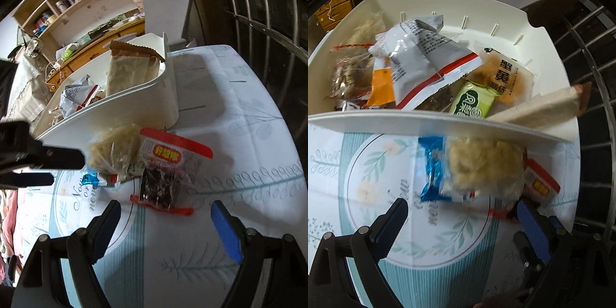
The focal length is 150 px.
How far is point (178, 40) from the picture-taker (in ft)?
1.203

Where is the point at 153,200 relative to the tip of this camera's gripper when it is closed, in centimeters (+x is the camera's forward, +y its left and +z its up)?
(1.9, 1.2, -0.4)

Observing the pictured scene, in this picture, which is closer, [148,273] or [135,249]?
[148,273]

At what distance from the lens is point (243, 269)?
4.1cm

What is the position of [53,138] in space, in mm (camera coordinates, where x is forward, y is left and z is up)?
(214, 182, 32)

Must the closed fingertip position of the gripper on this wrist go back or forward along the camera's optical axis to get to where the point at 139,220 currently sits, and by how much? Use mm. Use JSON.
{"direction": "forward", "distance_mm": 37}

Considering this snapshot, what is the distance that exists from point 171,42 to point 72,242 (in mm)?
530

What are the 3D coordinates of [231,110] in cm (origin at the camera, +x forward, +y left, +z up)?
(19.0, -11.6, 6.8)

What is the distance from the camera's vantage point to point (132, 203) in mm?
174

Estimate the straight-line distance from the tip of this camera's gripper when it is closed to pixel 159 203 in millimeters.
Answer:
19

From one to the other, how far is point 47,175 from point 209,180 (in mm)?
210

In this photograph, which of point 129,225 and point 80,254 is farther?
point 129,225

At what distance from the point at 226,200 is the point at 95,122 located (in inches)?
7.69

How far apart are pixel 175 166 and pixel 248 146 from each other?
0.333 ft

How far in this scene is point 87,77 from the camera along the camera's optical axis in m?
0.235

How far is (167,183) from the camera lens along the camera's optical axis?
146 millimetres

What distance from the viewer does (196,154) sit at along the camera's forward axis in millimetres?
139

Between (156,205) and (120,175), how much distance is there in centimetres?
7.2

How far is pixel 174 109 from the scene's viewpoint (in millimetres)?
185

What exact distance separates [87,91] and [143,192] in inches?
7.97

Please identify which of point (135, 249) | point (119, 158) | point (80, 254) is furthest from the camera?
point (119, 158)

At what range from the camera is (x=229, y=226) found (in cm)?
7.4

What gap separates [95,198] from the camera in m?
0.200

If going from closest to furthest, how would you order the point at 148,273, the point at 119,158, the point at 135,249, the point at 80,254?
the point at 80,254 < the point at 148,273 < the point at 135,249 < the point at 119,158

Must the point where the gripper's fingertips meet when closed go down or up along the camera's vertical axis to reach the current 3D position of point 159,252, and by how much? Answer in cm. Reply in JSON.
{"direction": "down", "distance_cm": 6.6}

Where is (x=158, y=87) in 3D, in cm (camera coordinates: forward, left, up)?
(14.1, -0.3, 7.0)

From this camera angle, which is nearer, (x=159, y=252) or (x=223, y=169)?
(x=159, y=252)
